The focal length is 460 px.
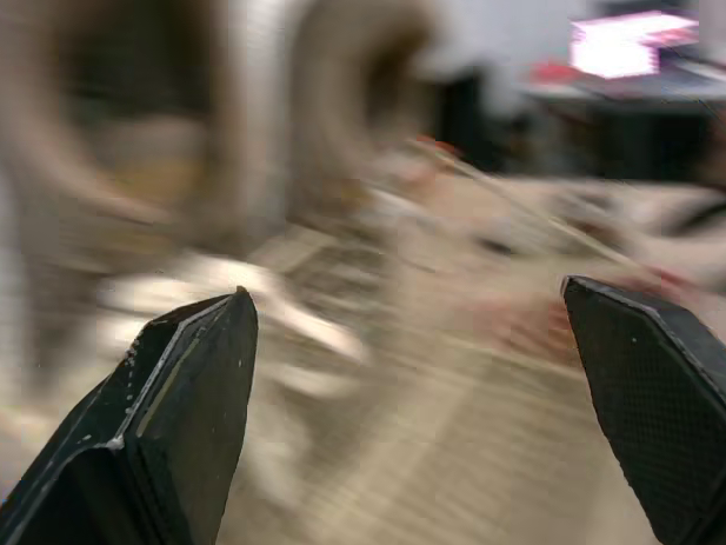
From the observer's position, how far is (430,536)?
0.257 metres

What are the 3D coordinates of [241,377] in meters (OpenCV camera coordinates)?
(-0.024, 0.021, 0.092)

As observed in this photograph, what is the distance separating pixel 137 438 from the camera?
55 millimetres

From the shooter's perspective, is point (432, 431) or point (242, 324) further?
point (432, 431)

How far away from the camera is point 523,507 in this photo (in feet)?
0.877

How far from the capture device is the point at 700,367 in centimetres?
6.2

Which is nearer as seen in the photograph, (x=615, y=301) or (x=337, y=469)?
(x=615, y=301)

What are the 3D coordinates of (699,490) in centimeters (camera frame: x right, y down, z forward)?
(4.6, 3.0, 6.2)

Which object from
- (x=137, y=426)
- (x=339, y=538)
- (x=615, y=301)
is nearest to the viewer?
(x=137, y=426)

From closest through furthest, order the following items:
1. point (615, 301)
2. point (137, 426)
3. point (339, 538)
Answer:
point (137, 426), point (615, 301), point (339, 538)

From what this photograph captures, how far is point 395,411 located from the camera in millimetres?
346

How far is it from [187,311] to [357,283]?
0.514ft

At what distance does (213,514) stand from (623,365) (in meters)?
0.073

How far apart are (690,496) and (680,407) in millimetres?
12

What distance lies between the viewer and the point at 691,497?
6.3cm

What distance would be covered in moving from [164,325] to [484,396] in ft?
1.021

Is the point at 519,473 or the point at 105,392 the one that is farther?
the point at 519,473

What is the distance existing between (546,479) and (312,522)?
0.145 meters

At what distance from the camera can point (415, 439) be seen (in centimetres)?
31.8

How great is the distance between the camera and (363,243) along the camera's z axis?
0.742ft

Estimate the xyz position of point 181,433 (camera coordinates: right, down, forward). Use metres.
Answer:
(-0.024, 0.022, 0.061)

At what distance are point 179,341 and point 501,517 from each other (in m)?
0.258

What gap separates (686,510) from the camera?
2.52 inches
